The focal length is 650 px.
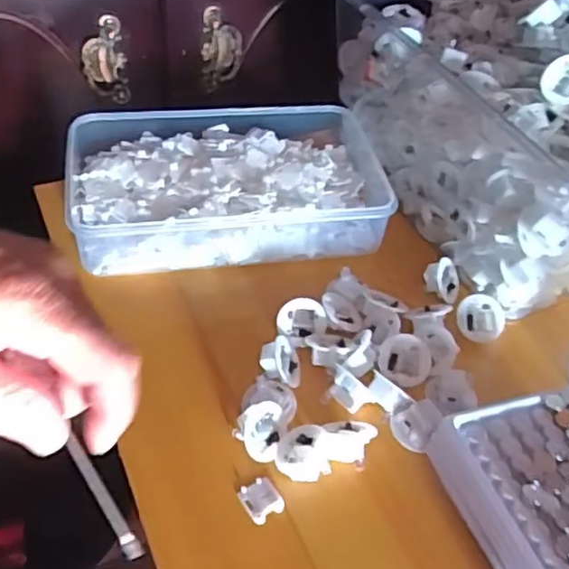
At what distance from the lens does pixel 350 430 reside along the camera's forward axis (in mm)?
382

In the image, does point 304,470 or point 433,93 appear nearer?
point 304,470

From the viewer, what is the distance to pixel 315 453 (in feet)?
1.205

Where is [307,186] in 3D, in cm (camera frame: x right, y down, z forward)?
(1.8, -7.9, 51.7)

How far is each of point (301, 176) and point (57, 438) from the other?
0.312 m

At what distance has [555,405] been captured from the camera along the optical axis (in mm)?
377

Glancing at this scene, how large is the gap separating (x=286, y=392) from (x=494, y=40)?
34.4 cm

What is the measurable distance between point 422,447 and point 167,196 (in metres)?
0.264

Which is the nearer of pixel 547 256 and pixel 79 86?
pixel 547 256

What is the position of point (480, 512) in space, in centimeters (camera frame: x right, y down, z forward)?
(10.3, 12.0, 34.0)

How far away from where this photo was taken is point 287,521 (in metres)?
0.354

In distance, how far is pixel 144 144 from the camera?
52.9cm

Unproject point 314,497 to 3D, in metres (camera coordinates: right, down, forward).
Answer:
(0.017, 0.121, 0.368)

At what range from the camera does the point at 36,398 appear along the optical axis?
10.40 inches

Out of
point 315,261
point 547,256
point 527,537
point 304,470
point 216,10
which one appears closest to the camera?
point 527,537

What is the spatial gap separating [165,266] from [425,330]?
0.625ft

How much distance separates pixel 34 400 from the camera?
0.865ft

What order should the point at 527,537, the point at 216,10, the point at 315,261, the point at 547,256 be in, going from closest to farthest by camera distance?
the point at 527,537 → the point at 547,256 → the point at 315,261 → the point at 216,10

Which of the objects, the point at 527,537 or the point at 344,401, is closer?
the point at 527,537

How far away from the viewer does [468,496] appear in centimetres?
34.7

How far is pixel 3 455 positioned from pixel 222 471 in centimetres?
14.5

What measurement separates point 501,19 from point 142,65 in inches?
13.49

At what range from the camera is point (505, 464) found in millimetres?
350
